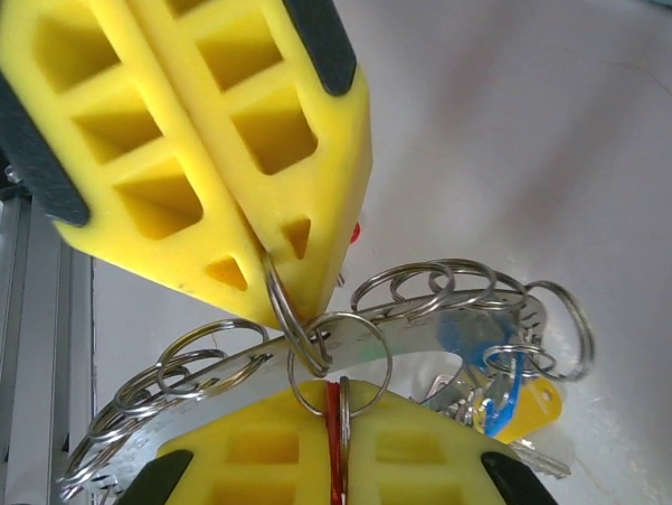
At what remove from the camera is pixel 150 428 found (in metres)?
0.106

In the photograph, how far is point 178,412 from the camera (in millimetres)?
105

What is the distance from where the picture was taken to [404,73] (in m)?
0.343

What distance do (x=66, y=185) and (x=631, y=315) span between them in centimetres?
26.0

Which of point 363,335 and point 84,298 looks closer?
point 363,335

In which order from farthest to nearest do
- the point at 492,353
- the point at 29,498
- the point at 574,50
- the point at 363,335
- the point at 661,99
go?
the point at 574,50
the point at 661,99
the point at 29,498
the point at 492,353
the point at 363,335

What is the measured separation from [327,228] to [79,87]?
0.132ft

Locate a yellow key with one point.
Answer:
(523, 409)

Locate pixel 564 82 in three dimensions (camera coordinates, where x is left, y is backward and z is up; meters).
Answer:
(-0.170, -0.325, 0.127)

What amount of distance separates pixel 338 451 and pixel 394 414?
12 mm

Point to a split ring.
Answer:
(340,358)

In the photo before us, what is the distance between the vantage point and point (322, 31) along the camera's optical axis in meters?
0.061

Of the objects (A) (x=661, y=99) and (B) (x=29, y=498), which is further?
(A) (x=661, y=99)

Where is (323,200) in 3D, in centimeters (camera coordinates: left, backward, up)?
(0.2, -6.6, 0.8)

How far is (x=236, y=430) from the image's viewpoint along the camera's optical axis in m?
0.070

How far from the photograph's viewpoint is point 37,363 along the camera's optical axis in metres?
0.239

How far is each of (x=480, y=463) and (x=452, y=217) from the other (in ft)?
0.723

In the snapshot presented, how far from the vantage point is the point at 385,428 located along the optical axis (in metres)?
0.072

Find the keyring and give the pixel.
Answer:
[423, 330]

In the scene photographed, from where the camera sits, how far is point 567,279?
0.799 feet

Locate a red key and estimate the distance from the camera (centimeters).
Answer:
(333, 426), 7.3 centimeters

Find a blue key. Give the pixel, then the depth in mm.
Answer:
[467, 342], 125 mm
